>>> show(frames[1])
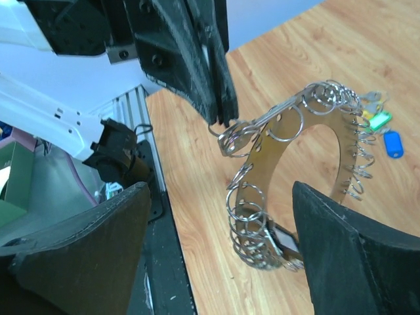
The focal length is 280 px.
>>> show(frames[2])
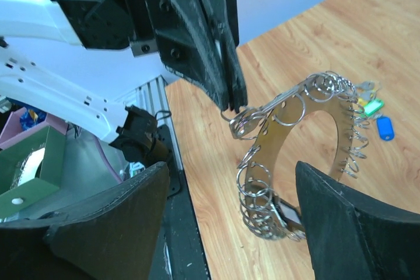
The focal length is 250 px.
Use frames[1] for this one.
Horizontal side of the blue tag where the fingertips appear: left
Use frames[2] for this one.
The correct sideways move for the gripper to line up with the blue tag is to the right.
